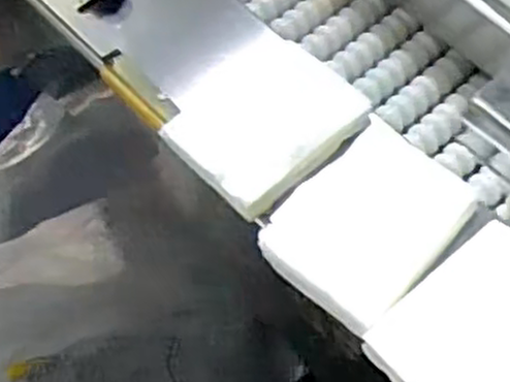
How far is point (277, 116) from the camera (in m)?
0.44
